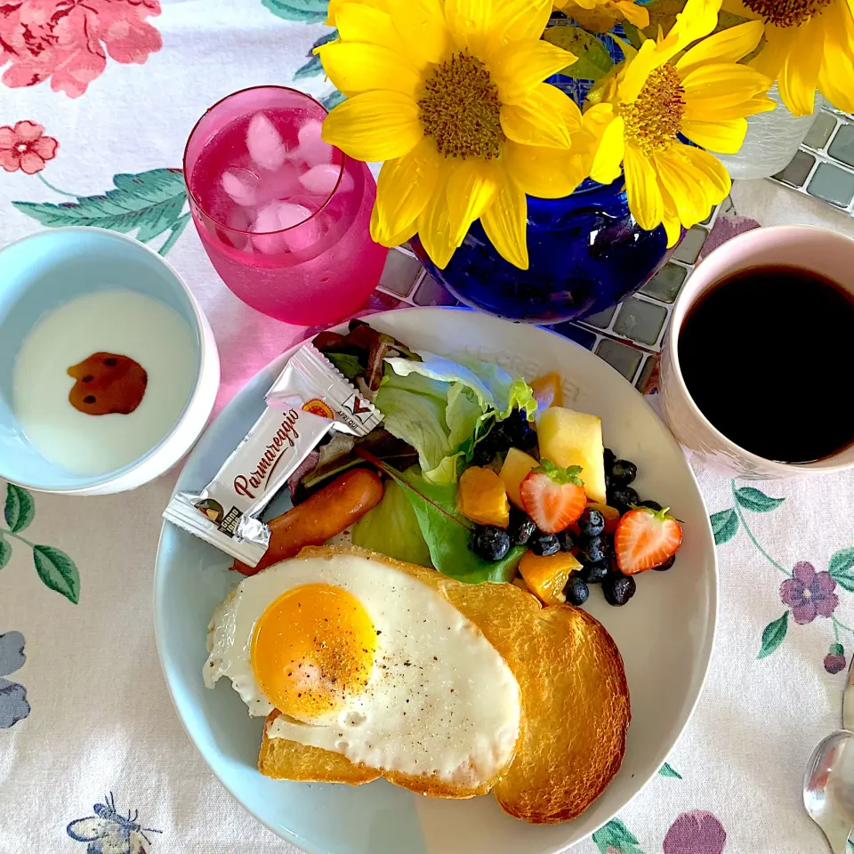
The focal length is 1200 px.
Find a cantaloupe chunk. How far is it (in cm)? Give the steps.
Pixel: (575, 445)
Opposite edges: (548, 408), (606, 499)
Apparent size = √((606 - 548)² + (499 - 408)²) = 108 px
Real size ≈ 4.7 cm
Distance from the camera = focal length · real size / apparent size = 1200 · 4.7 / 108 = 52.2 cm
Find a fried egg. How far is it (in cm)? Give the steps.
Pixel: (366, 669)
Opposite edges: (222, 605), (516, 733)
Apparent size = √((516 - 222)² + (733 - 605)²) = 321 px
Real size ≈ 13.8 cm
Distance from the camera = focal length · real size / apparent size = 1200 · 13.8 / 321 = 51.6 cm
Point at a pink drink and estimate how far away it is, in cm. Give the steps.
Pixel: (282, 207)
Opposite edges: (227, 97), (339, 319)
Apparent size = √((339 - 227)² + (319 - 97)²) = 249 px
Real size ≈ 10.3 cm
Distance from the camera = focal length · real size / apparent size = 1200 · 10.3 / 249 = 49.6 cm
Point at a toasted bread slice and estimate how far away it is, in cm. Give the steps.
Pixel: (549, 704)
Opposite edges: (266, 728), (626, 693)
Apparent size = √((626 - 266)² + (728 - 693)²) = 362 px
Real size ≈ 15.7 cm
Distance from the camera = focal length · real size / apparent size = 1200 · 15.7 / 362 = 52.0 cm
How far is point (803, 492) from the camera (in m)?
0.555
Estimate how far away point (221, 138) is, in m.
0.497
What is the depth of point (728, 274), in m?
0.484
